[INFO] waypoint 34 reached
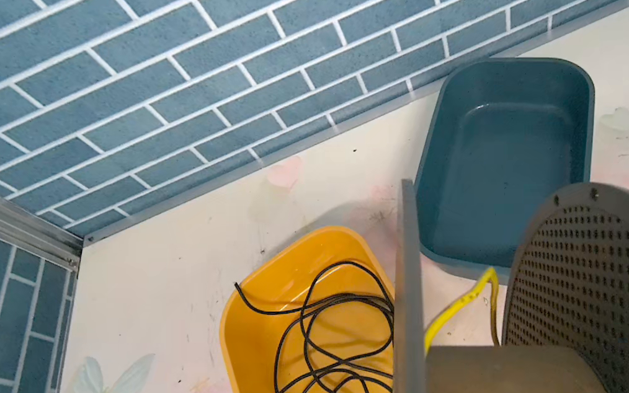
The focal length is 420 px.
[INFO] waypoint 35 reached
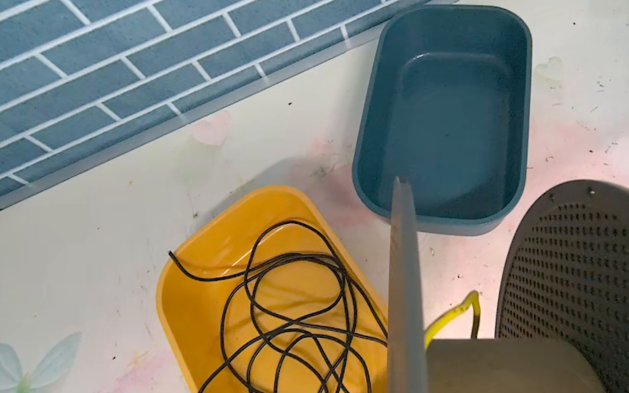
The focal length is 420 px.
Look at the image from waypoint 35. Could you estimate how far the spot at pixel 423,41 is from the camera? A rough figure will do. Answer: Close to 489 millimeters.
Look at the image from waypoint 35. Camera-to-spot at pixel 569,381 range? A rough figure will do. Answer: It's 116 millimeters away.
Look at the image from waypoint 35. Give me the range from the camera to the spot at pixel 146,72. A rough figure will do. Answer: It's roughly 564 millimeters from the lens.
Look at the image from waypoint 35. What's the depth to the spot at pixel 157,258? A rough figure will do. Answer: I'd estimate 523 millimeters.
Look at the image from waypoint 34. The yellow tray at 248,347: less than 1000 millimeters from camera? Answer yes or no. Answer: Yes
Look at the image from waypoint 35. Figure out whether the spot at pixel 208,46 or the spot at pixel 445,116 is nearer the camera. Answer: Closer: the spot at pixel 445,116
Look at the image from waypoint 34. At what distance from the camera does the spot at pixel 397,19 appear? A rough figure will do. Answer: The camera is 511 millimeters from the spot at pixel 397,19.
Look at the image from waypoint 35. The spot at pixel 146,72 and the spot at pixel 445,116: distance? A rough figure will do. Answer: About 364 millimeters.
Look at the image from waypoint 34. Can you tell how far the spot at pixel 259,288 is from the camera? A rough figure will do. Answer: The spot at pixel 259,288 sits about 459 millimeters away.
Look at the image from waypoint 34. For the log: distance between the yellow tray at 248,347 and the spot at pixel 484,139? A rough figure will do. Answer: I'd say 338 millimeters.
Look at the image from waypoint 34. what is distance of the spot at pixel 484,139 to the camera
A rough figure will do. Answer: About 476 millimeters from the camera.
